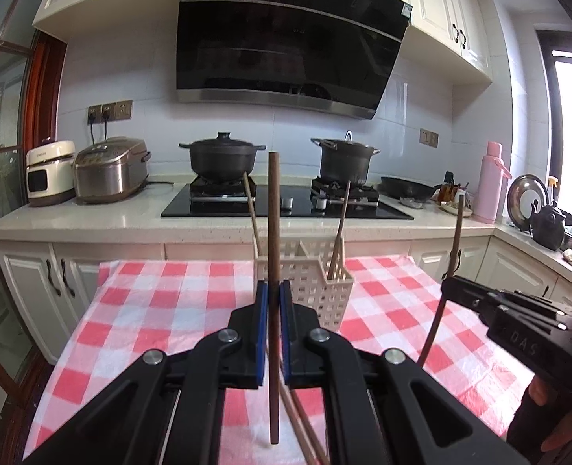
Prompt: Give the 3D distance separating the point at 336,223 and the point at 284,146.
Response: 0.606 m

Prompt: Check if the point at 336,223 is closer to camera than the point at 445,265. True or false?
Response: True

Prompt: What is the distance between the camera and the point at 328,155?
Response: 0.847 m

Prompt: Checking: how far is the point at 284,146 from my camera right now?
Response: 1.091 m

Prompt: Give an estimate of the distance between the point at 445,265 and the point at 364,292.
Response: 0.591 m

